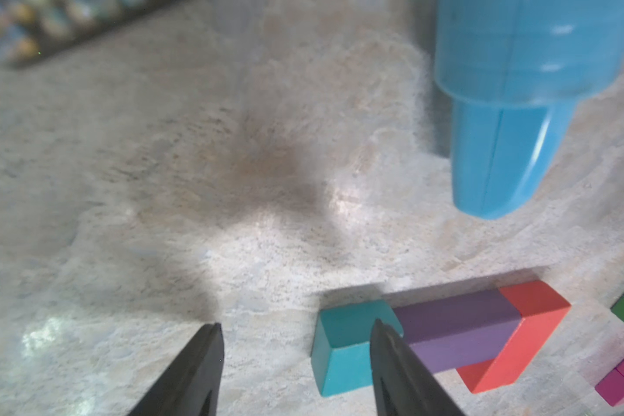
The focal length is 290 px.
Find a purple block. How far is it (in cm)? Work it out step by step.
Location: (459, 329)
Opposite edges: (453, 296), (469, 364)
Size in pixels = sqrt((469 - 453)**2 + (364 - 296)**2) = 70 px
True size ~ 3.1 cm
Distance from the camera = focal length * true size / size in pixels = 290 * 3.1 / 70 = 12.8 cm
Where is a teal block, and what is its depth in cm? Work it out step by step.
Location: (340, 360)
Opposite edges: (347, 305), (366, 386)
Size in pixels = sqrt((366 - 347)**2 + (386 - 305)**2) = 83 px
True size ~ 3.3 cm
Distance from the camera = focal length * true size / size in pixels = 290 * 3.3 / 83 = 11.5 cm
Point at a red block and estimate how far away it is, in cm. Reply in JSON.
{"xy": [538, 302], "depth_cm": 13.2}
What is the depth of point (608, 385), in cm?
25.1
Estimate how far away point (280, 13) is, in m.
0.061
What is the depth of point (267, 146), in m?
0.074
